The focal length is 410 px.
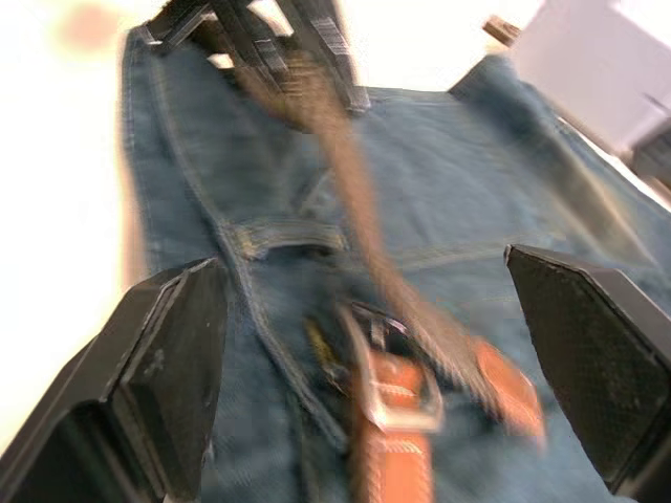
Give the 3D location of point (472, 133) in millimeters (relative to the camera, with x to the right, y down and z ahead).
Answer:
(108, -88, 321)

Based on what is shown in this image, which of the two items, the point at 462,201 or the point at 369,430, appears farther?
the point at 462,201

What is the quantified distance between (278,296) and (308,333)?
19 millimetres

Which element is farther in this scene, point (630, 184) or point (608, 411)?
point (630, 184)

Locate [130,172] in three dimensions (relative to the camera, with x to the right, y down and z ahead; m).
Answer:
(-0.090, -0.032, 0.177)

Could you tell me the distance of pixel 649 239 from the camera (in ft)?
1.040

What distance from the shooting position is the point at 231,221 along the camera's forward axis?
0.555ft

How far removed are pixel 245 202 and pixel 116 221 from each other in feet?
0.171

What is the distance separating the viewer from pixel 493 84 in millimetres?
339

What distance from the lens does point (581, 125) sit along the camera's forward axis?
460 mm

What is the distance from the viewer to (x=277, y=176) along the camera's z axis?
199 mm

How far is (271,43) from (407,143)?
127 millimetres

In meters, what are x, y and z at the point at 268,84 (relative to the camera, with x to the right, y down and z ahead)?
(-0.028, -0.068, 0.171)

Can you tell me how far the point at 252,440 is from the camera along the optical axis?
0.116m

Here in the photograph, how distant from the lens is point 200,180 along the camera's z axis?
0.179 metres

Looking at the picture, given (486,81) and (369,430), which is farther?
(486,81)

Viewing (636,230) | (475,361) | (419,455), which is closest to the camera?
(419,455)

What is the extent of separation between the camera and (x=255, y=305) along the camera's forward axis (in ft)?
0.486

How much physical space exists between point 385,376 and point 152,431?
81mm

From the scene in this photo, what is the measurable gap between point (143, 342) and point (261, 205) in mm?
125

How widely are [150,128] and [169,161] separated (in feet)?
0.080

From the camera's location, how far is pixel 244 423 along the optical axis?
11.9 centimetres

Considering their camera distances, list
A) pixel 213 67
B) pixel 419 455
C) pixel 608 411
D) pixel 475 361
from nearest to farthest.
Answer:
pixel 608 411
pixel 419 455
pixel 475 361
pixel 213 67
